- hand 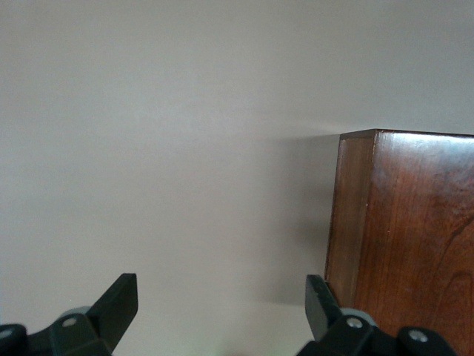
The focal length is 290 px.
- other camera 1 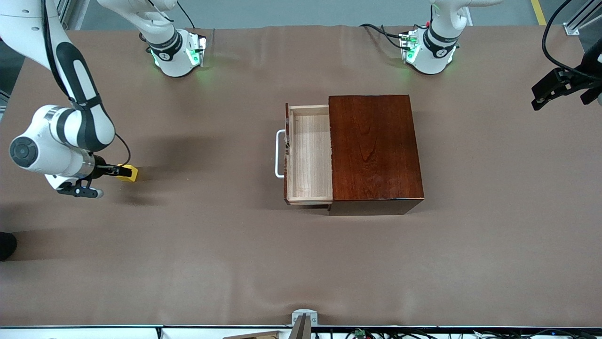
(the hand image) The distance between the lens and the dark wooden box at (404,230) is 43.0 centimeters.
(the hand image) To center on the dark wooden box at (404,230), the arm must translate right.
